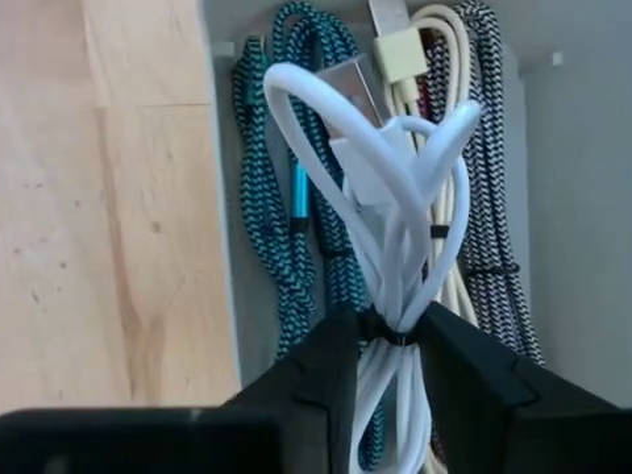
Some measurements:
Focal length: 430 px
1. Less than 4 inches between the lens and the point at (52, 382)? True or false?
false
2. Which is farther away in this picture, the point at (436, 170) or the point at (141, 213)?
the point at (141, 213)
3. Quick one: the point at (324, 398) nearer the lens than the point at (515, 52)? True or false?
true
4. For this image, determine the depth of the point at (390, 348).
3.9 inches
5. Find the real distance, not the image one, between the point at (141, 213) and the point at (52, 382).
2.6 inches
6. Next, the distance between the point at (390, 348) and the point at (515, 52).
5.5 inches
